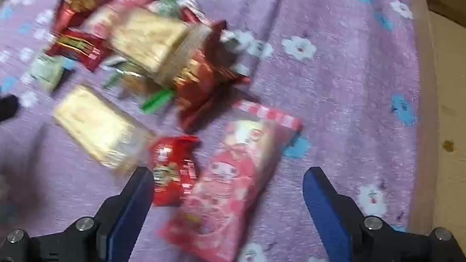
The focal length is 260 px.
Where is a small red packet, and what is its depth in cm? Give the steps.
Position in the image: (174, 168)
Opposite edges: (174, 135), (174, 206)
Apparent size = 206 - 135 = 71 px
Actual size ≈ 4.0 cm
Distance = focal length * actual size / apparent size = 260 * 4.0 / 71 = 14.6 cm
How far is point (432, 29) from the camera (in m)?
0.19
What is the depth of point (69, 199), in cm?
14.0
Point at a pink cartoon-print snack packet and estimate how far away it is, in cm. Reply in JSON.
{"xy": [231, 189], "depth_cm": 12.3}
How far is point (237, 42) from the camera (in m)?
0.19
